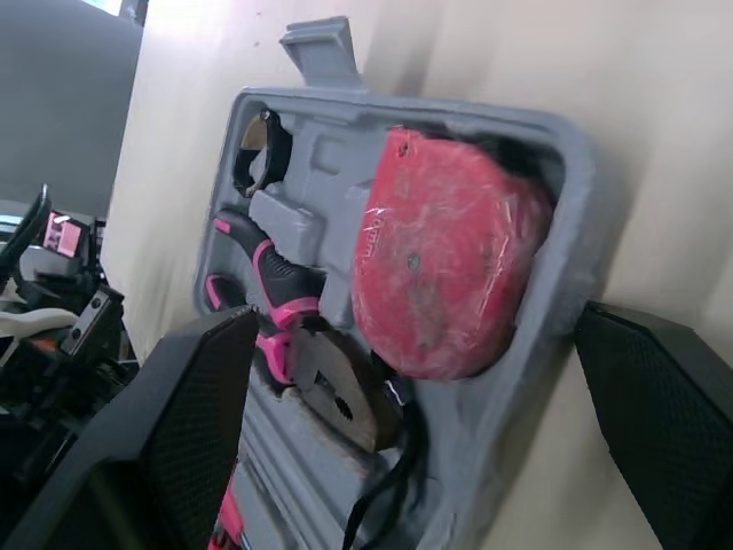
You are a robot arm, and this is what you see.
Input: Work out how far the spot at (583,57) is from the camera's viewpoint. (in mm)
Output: ~104 millimeters
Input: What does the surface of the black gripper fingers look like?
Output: Finely ridged or textured
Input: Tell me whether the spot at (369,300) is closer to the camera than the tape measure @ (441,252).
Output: no
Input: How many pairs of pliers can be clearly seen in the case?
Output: One pair
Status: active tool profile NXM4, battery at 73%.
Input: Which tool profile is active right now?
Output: The active tool profile is NXM4.
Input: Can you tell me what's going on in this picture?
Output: A robot gripper with black fingers is positioned over an open grey tool case on a pale surface, with pink and black tools inside.
